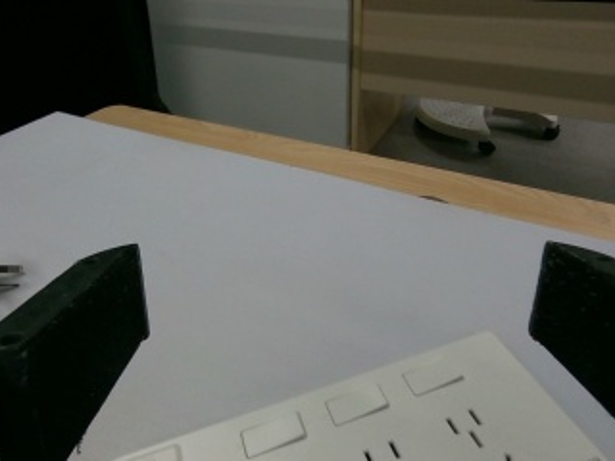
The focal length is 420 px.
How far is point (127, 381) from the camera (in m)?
0.25
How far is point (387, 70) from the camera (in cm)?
132.9
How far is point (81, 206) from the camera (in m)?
0.41
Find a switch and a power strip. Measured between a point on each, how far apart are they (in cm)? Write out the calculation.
Switch: pixel (362, 402), depth ≈ 20.8 cm
Power strip: pixel (452, 404), depth ≈ 20.5 cm
Difference across the image ≈ 4.4 cm
Depth difference = 20.8 − 20.5 = 0.3 cm
Straight-line distance = √(difference across the image² + depth difference²) = √(4.4² + 0.3²) = 4.4 cm
